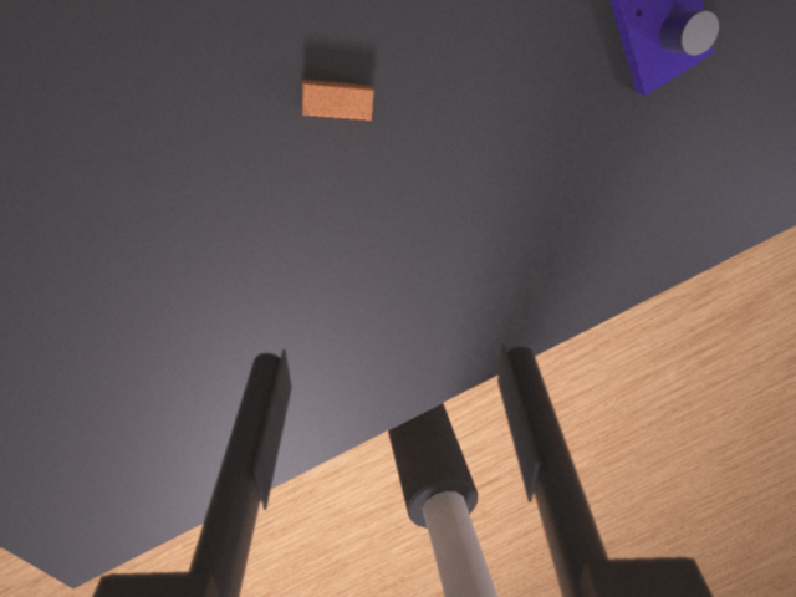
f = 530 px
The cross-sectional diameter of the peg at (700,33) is 29mm.
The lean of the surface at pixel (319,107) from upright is 90 deg.
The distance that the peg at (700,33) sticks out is 28mm.
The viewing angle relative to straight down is 33 deg.
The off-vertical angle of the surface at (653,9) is 90 deg.
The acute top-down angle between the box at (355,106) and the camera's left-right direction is 7 deg.
